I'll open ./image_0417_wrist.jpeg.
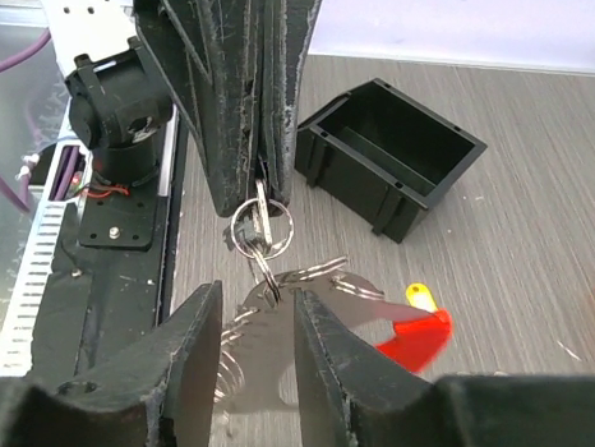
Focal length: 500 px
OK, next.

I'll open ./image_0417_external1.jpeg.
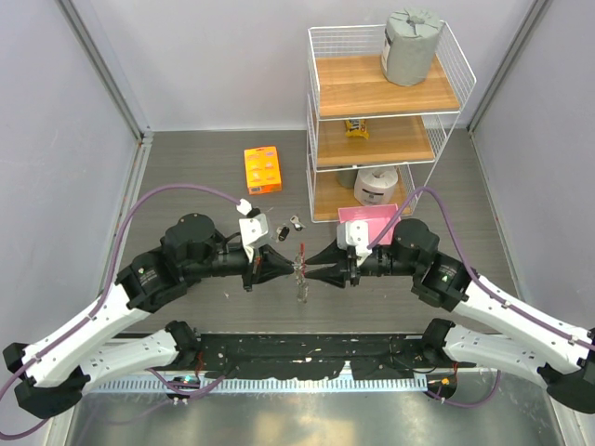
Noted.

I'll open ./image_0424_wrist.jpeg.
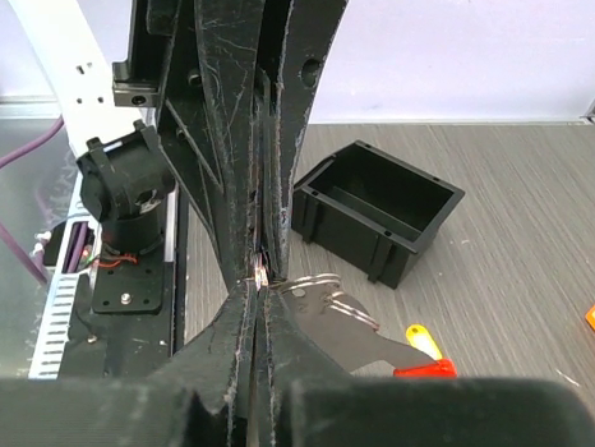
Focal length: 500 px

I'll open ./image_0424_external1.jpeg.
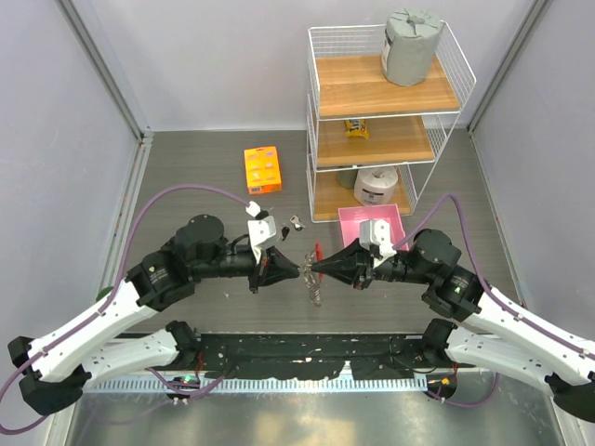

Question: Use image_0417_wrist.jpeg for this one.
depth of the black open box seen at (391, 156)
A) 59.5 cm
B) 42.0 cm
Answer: A)

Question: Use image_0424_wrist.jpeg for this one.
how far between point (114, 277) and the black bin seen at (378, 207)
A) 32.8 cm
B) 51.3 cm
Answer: A)

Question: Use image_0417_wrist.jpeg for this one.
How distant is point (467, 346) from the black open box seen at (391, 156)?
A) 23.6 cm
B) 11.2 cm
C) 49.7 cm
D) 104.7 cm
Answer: A)

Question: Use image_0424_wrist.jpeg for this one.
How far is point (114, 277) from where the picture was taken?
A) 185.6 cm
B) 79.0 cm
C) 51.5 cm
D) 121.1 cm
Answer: C)

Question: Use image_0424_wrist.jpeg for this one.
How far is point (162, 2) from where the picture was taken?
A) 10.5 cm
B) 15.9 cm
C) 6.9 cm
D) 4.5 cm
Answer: B)

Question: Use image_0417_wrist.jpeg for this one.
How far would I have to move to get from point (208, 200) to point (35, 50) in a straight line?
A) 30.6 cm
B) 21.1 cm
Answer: B)

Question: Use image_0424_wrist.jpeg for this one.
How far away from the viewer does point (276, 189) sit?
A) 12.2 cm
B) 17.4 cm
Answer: B)

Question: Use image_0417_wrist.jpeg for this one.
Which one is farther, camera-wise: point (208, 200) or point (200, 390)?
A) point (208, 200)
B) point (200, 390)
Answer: A)

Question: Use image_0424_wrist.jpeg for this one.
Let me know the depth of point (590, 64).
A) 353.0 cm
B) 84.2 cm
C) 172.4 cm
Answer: B)

